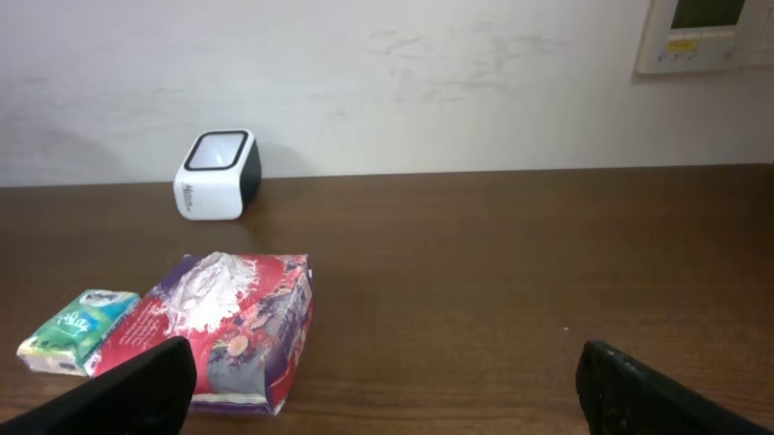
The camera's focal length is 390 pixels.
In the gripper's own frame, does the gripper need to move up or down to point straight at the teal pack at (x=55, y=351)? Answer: down
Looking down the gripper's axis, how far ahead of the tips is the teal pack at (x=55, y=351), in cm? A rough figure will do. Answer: 15 cm
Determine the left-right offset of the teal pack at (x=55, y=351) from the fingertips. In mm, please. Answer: 253 mm to the left
